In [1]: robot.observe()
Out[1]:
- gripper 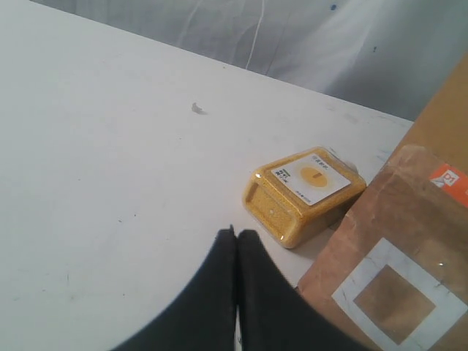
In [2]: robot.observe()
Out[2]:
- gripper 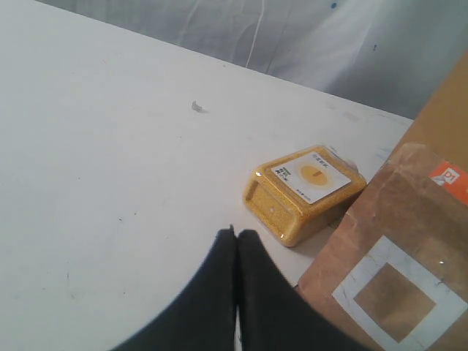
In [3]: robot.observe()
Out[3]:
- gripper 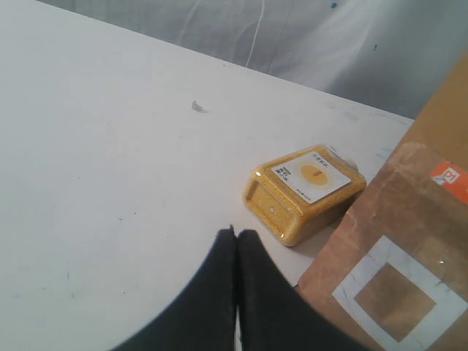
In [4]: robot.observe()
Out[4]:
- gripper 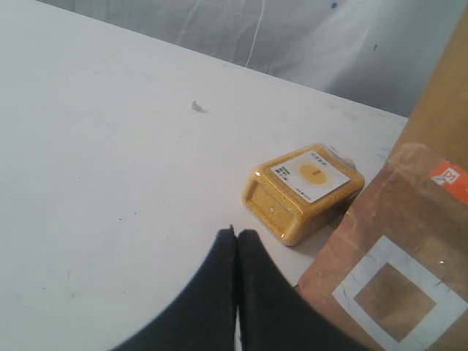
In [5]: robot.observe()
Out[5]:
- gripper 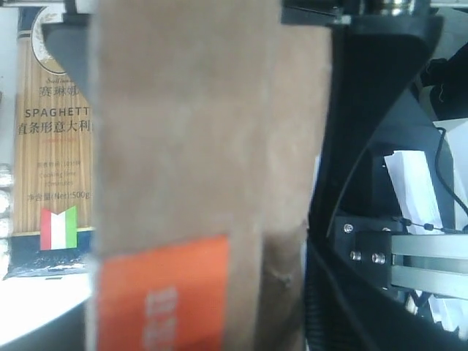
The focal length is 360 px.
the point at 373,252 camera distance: 326 millimetres
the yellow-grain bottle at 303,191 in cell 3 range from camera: 372 millimetres
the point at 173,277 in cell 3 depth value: 309 millimetres
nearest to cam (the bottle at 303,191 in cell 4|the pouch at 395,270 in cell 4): the pouch
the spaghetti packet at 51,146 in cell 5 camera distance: 333 millimetres
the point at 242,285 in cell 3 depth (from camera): 88 millimetres
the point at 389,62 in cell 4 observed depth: 773 millimetres
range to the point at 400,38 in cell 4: 743 millimetres
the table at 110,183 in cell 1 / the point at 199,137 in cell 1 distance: 150 millimetres
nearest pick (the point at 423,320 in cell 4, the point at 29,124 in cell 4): the point at 423,320 in cell 4
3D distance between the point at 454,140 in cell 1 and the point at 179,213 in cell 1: 249 millimetres
